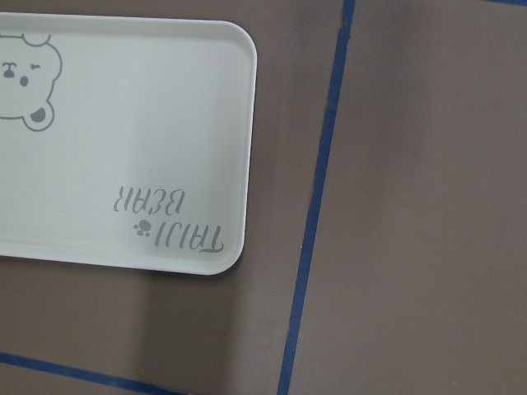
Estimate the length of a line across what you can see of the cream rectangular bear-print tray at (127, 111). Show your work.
Physical span ≈ 22.5 cm
Opposite edges: (119, 266), (129, 18)
Span in pixels = √((129 - 119)² + (266 - 18)²) = 248 px
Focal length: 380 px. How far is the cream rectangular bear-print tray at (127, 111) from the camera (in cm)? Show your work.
Distance from the camera = focal length · physical span / span in pixels = 380 · 22.5 / 248 = 34.5 cm
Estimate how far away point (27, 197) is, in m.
0.36
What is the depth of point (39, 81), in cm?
35.5
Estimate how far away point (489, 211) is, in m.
0.33
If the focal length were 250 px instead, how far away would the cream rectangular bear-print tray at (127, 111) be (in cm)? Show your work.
Distance from the camera = focal length · physical span / span in pixels = 250 · 22.5 / 248 = 22.7 cm
